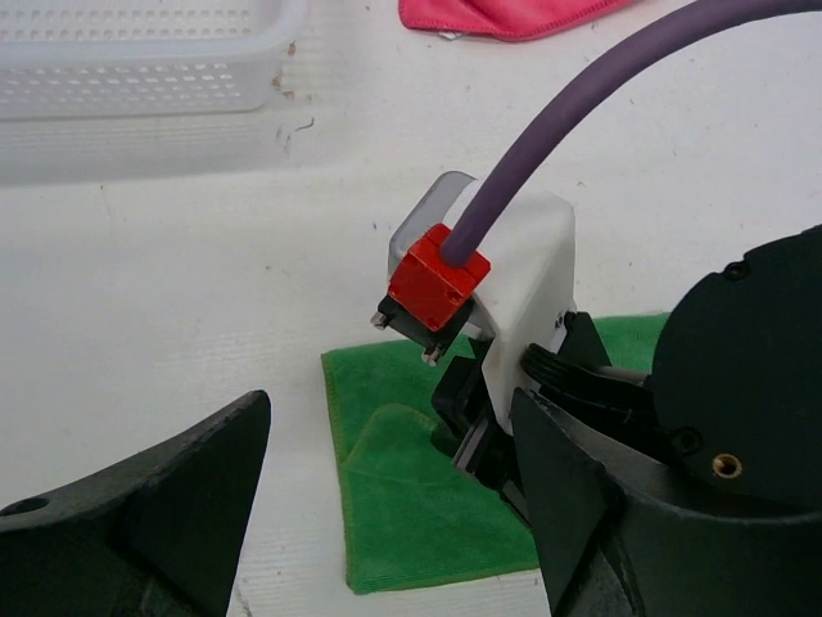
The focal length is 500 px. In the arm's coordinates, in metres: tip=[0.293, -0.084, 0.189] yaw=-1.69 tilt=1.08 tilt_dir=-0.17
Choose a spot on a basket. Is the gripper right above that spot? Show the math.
Basket: at (75, 57)
Spot straight below the gripper: (376, 414)
Gap right in the picture ≈ -0.157 m
Gap up in the picture ≈ 0.169 m
Picture right, in the arm's axes = (cos(yaw), sin(yaw)) = (cos(-1.69), sin(-1.69)) = (-0.119, -0.993)
Picture up, in the arm's axes = (-sin(yaw), cos(yaw)) = (0.993, -0.119)
Move = gap right * picture right + gap up * picture up = -0.157 * (-0.119, -0.993) + 0.169 * (0.993, -0.119) = (0.187, 0.136) m
New position = tip + move = (0.293, -0.084) + (0.187, 0.136) = (0.480, 0.052) m
Length of the move = sqrt(0.187^2 + 0.136^2) = 0.231 m
Lined up (within 0.02 m)? 0.231 >= 0.02, so no
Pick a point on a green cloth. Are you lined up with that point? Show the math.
Green cloth: at (424, 526)
Spot straight below the gripper: (376, 414)
Gap right in the picture ≈ 0.030 m
Gap up in the picture ≈ -0.067 m
Picture right, in the arm's axes = (cos(yaw), sin(yaw)) = (cos(-1.69), sin(-1.69)) = (-0.119, -0.993)
Picture up, in the arm's axes = (-sin(yaw), cos(yaw)) = (0.993, -0.119)
Move = gap right * picture right + gap up * picture up = 0.030 * (-0.119, -0.993) + (-0.067) * (0.993, -0.119) = (-0.070, -0.022) m
New position = tip + move = (0.293, -0.084) + (-0.070, -0.022) = (0.223, -0.106) m
Length of the move = sqrt((-0.070)^2 + (-0.022)^2) = 0.073 m
Lined up (within 0.02 m)? 0.073 >= 0.02, so no
